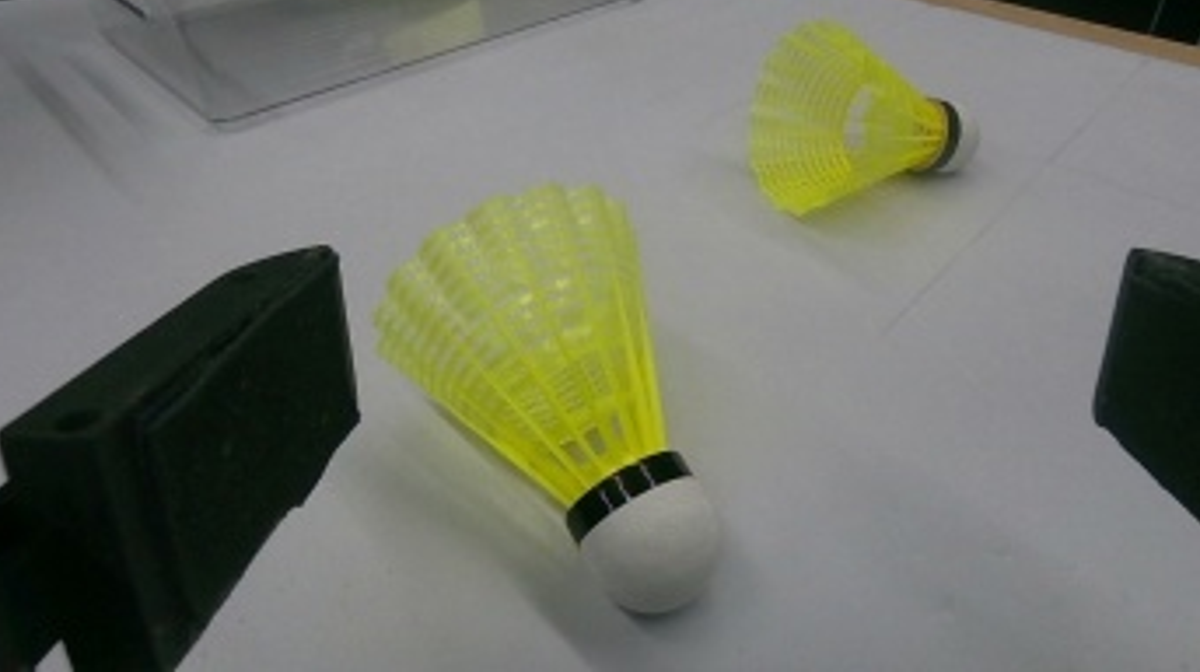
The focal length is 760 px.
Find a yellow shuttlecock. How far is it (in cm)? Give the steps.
Location: (509, 316)
Edges: (449, 224), (710, 497)
Span in pixels = √((710 - 449)² + (497 - 224)²) = 378 px
True span ≈ 7.4 cm
Depth = focal length · true span / span in pixels = 760 · 7.4 / 378 = 14.9 cm
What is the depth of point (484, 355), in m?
0.148
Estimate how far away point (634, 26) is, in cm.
40.6
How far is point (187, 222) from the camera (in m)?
0.253
